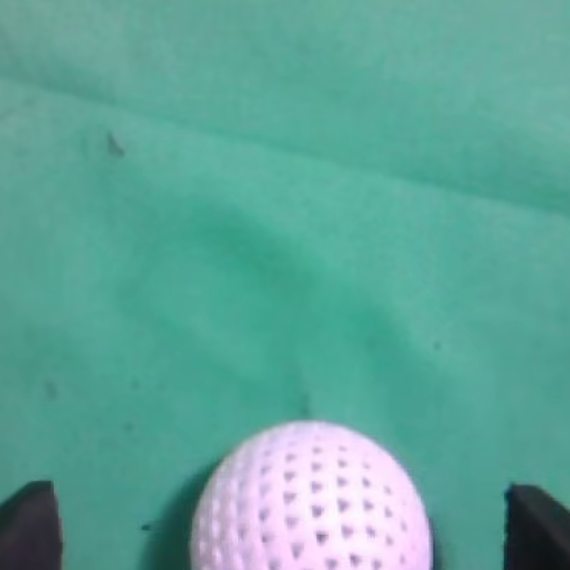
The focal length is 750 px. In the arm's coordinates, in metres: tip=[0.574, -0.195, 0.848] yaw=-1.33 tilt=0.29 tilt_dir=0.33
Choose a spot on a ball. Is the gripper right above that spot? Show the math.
Ball: at (311, 550)
Where the gripper would land: (275, 476)
Offset right in the image ≈ 0.005 m
Offset up in the image ≈ -0.008 m
Image right, in the arm's axes = (cos(yaw), sin(yaw)) = (cos(-1.33), sin(-1.33)) = (0.238, -0.971)
Image up, in the arm's axes = (-sin(yaw), cos(yaw)) = (0.971, 0.238)
Move = offset right × image right + offset up × image up = 0.005 × (0.238, -0.971) + (-0.008) × (0.971, 0.238) = (-0.007, -0.007) m
Goal = tip + move = (0.574, -0.195) + (-0.007, -0.007) = (0.567, -0.202) m
Length of the move = √((-0.007)² + (-0.007)²) = 0.010 m
Lined up (within 0.02 m)? 0.010 < 0.02, so yes
